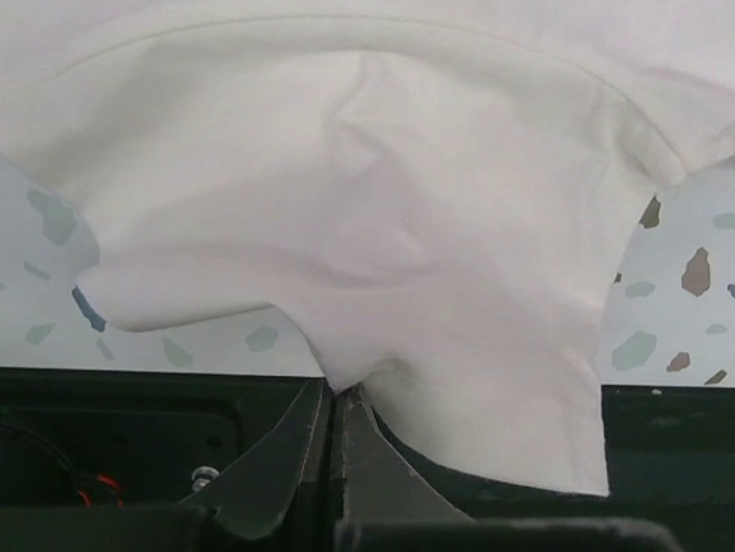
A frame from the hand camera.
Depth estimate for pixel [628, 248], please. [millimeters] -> Approximately 227 millimeters.
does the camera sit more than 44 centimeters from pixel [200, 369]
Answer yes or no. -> No.
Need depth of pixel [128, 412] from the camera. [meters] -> Roughly 0.244 meters.
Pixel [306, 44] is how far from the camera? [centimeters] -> 19.0 centimeters.
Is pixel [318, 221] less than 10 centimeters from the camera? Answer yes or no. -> No.
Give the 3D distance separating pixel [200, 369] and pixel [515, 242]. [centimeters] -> Somewhere around 13.8 centimeters.
